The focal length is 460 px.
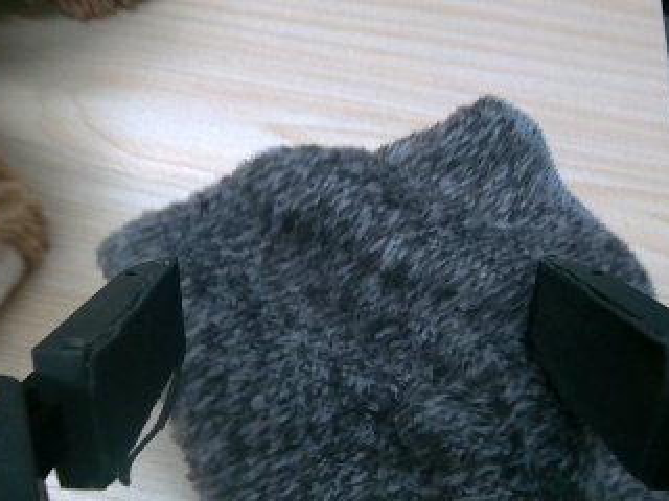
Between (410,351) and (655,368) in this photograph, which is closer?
(655,368)

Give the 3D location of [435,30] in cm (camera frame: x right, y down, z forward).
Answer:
(4.0, -8.7, 18.0)

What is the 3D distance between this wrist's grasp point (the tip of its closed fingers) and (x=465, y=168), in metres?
0.039

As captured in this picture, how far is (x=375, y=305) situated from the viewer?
0.323 feet

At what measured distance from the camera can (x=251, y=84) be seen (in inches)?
6.44

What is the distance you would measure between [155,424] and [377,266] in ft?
0.216

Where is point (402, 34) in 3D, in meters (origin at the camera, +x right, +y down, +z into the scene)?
(0.026, -0.084, 0.177)

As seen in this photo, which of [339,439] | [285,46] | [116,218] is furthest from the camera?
[285,46]

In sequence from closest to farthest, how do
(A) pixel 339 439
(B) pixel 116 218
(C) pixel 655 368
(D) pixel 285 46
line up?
1. (C) pixel 655 368
2. (A) pixel 339 439
3. (B) pixel 116 218
4. (D) pixel 285 46

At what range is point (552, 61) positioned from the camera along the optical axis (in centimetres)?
17.7

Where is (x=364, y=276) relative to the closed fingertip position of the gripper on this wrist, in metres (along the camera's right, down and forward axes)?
(0.002, -0.001, -0.013)

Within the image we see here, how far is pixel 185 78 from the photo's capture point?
0.163 m

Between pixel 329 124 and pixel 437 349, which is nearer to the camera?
pixel 437 349

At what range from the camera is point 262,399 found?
0.090 metres

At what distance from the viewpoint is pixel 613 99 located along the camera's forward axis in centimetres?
17.1

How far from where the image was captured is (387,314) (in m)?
0.098

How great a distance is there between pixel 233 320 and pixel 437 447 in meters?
0.048

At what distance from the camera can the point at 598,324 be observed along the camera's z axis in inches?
3.05

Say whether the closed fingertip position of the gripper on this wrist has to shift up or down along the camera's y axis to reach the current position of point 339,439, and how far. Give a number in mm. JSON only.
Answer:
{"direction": "down", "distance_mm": 31}

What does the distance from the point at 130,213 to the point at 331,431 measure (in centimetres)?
9.5

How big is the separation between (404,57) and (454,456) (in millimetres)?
142

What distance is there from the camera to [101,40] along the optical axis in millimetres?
167

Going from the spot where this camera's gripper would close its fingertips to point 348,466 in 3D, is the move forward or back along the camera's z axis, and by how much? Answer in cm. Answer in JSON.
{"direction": "back", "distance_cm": 2.4}

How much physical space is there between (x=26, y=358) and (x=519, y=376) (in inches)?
4.99

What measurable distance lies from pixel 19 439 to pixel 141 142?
120 mm

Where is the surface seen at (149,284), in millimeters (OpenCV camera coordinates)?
(-33, 6, 79)

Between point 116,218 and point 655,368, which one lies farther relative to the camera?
point 116,218
